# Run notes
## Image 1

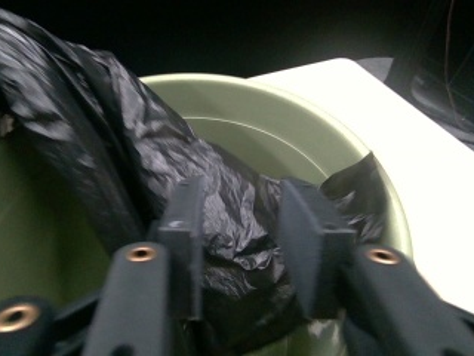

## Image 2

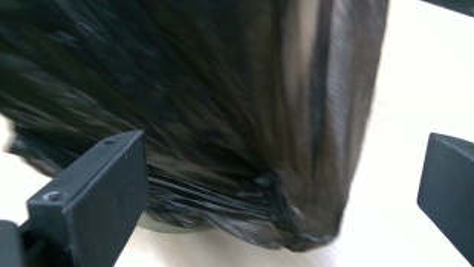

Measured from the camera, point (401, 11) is 447 millimetres away.
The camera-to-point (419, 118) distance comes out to 306 millimetres.
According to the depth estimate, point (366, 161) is 279 millimetres from the camera.
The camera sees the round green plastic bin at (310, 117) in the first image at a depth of 196 millimetres.
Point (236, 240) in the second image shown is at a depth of 242 millimetres.
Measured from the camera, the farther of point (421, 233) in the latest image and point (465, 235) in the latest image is point (421, 233) in the latest image.
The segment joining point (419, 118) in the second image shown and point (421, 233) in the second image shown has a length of 122 millimetres.
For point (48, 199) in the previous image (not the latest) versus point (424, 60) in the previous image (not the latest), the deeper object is point (424, 60) in the previous image (not the latest).
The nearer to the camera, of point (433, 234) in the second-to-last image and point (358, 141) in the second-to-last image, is point (358, 141) in the second-to-last image.
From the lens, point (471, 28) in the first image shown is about 1324 millimetres away.
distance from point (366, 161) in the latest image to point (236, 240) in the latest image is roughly 128 millimetres
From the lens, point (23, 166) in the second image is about 313 millimetres away.
